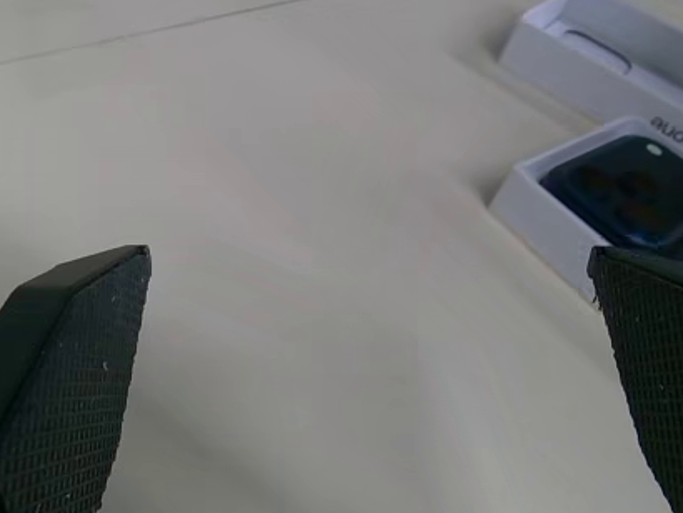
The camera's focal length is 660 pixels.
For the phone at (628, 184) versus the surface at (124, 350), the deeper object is the phone at (628, 184).
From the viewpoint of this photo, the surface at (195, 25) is 10.2 in away.
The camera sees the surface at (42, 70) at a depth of 8.4 in.
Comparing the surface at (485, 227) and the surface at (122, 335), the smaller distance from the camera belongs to the surface at (122, 335).
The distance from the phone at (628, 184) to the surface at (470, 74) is 3.9 in.
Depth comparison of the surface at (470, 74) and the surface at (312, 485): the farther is the surface at (470, 74).
